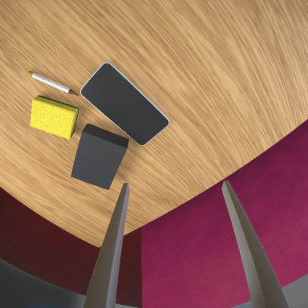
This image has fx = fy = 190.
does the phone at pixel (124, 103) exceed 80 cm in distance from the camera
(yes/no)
No
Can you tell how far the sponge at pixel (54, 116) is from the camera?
30.6 cm
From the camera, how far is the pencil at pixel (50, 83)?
28.5 cm
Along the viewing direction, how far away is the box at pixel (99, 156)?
34.6 cm
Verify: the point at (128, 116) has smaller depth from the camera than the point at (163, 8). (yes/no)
No
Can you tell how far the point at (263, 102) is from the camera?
32.2 cm
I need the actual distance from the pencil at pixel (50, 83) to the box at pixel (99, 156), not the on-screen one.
16.3 cm
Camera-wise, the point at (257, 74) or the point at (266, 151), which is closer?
The point at (257, 74)
